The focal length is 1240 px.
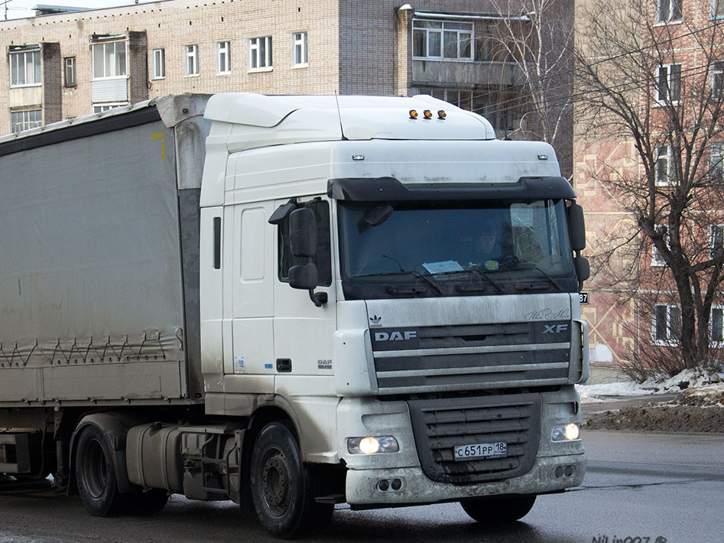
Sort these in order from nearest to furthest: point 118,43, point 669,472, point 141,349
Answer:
point 141,349 < point 669,472 < point 118,43

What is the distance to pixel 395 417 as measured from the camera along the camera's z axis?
8678mm

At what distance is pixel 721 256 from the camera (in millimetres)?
26441

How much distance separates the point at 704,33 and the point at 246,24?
95.9 ft

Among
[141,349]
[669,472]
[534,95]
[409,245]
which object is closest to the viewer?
[409,245]

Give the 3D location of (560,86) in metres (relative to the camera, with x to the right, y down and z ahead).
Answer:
(5.76, -5.39, 36.03)

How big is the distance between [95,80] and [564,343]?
177 feet

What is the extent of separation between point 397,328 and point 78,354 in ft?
13.4

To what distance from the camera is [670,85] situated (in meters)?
27.9

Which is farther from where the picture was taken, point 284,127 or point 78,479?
point 78,479

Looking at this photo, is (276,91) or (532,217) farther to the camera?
(276,91)

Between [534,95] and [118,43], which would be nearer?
[534,95]

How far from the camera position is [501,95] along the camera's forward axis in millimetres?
53350

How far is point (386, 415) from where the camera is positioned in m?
8.66

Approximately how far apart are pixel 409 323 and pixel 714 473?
220 inches

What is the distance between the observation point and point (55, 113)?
62977 mm

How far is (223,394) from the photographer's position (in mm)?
9829

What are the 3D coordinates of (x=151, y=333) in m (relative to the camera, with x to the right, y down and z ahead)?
(-1.78, 0.53, 10.53)

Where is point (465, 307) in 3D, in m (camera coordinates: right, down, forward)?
(0.74, 0.25, 8.81)

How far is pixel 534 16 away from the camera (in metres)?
50.8

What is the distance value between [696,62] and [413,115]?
19.5 metres

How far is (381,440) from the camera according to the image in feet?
28.3

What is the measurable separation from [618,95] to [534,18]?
2457 centimetres
